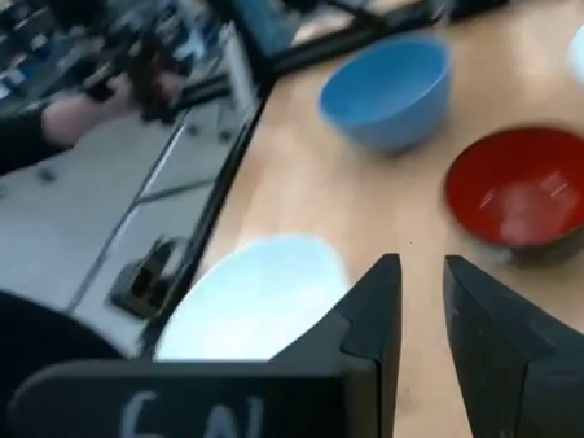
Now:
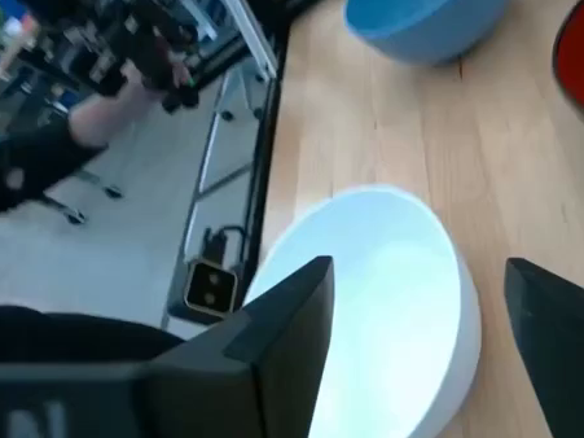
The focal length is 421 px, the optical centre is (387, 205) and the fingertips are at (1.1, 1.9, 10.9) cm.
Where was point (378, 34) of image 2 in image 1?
[342, 121]
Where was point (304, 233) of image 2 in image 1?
[243, 260]
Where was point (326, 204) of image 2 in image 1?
[269, 240]
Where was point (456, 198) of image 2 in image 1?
[366, 260]
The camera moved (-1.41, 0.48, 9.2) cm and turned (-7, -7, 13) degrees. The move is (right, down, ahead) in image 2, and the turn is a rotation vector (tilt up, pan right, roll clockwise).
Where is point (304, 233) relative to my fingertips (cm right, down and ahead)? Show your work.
Match in image 1: (243, 260)
Lens distortion: small
Without the rotation = (243, 260) rotated by (7, 7, -13) degrees = (309, 232)
Shift in x = 309 - 304 = 5 px, too small to triangulate
Estimated depth ≈ 29.9 cm
Right of the camera = (x - centre x) · depth / focal length = (304 - 387) · 29.9 / 421 = -5.9 cm
Down from the camera = (y - centre y) · depth / focal length = (233 - 205) · 29.9 / 421 = 2.0 cm
Offset = (right, down, depth) - fingertips = (-5.9, 2.0, 29.9) - (1.1, 1.9, 10.9) = (-7.0, 0.1, 19.0) cm
Between the fingers? no
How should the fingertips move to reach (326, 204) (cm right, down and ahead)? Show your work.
Match in image 1: (269, 240)
Lens distortion: small
Without the rotation = (269, 240) rotated by (7, 7, -13) degrees = (328, 208)
Shift in y = 208 - 204 = 4 px, too small to triangulate
Estimated depth ≈ 29.2 cm
Right of the camera = (x - centre x) · depth / focal length = (326 - 387) · 29.2 / 421 = -4.2 cm
Down from the camera = (y - centre y) · depth / focal length = (204 - 205) · 29.2 / 421 = -0.1 cm
Offset = (right, down, depth) - fingertips = (-4.2, -0.1, 29.2) - (1.1, 1.9, 10.9) = (-5.3, -2.0, 18.3) cm
Between the fingers? no
